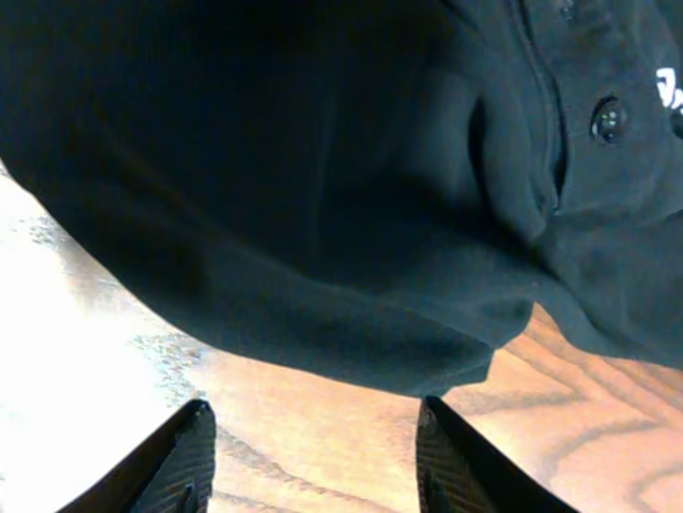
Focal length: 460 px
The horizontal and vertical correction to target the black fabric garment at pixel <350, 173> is 0.6 in to the right and 1.4 in up.
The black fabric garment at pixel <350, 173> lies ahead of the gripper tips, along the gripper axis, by 2.5 in.
